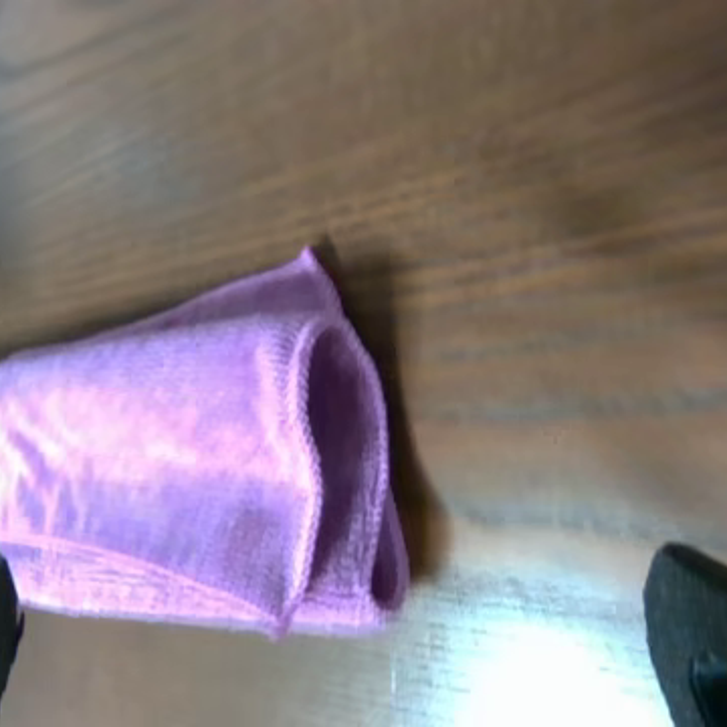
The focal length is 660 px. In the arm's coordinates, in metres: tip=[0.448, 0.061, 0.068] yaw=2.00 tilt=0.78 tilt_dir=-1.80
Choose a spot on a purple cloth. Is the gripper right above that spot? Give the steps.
Purple cloth: pixel (156, 455)
Spot straight below the gripper: (527, 509)
Error right in the image ≈ -0.116 m
Error up in the image ≈ 0.006 m
Image right, in the arm's axes = (cos(yaw), sin(yaw)) = (cos(2.00), sin(2.00)) = (-0.416, 0.909)
Image up, in the arm's axes = (-sin(yaw), cos(yaw)) = (-0.909, -0.416)
Move = error right × image right + error up × image up = -0.116 × (-0.416, 0.909) + 0.006 × (-0.909, -0.416) = (0.043, -0.108) m
Target = tip + move = (0.448, 0.061) + (0.043, -0.108) = (0.491, -0.047) m
Distance to move = √(0.043² + (-0.108)²) = 0.116 m
Lined up (within 0.02 m)? 0.116 ≥ 0.02, so no
